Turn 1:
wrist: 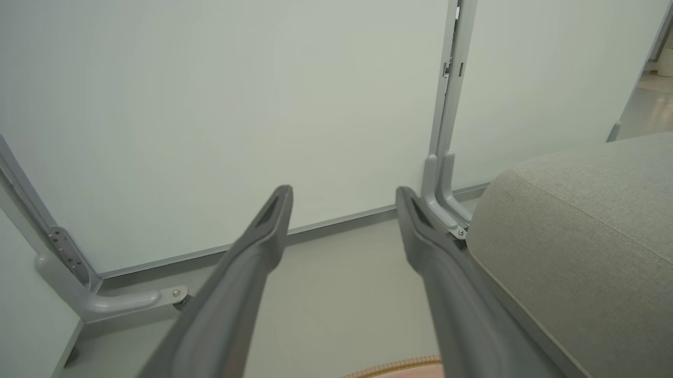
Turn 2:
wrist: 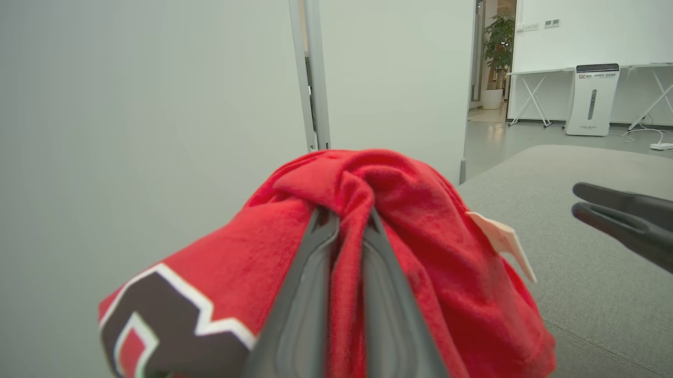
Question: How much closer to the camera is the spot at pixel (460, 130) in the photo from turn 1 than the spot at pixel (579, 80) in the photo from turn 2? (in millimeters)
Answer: 1727

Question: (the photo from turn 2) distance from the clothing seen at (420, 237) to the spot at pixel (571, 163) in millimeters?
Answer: 1006

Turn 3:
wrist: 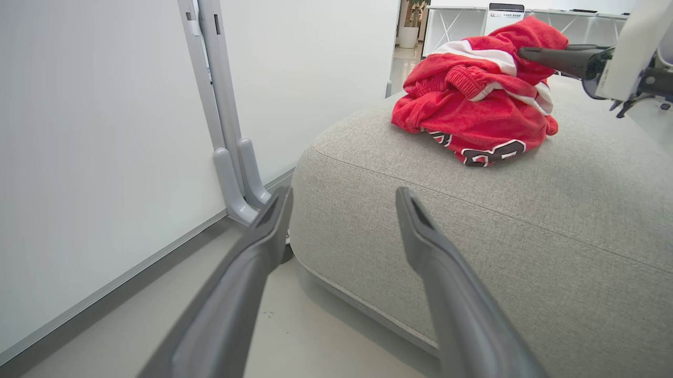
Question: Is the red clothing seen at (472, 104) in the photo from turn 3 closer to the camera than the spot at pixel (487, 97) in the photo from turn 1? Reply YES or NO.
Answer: YES.

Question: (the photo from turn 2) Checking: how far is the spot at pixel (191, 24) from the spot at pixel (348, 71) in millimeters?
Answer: 420

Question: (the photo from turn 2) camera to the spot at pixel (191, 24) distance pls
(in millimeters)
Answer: 482

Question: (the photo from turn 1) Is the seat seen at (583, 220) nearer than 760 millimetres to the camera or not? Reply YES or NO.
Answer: YES.

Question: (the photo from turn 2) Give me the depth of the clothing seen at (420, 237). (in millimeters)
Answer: 102

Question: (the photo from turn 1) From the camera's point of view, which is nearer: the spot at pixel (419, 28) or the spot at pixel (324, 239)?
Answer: spot at pixel (419, 28)

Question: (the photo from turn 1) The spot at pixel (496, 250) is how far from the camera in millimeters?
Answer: 517

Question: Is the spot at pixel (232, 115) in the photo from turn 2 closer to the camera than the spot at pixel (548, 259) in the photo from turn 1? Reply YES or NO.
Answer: NO.

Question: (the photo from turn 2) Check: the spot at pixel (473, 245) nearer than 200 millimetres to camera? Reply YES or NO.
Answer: YES.

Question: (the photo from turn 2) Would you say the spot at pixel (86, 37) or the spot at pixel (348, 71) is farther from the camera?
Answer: spot at pixel (348, 71)

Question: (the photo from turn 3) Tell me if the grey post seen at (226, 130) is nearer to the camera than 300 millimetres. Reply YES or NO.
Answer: NO.

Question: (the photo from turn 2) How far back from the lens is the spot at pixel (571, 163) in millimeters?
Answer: 802

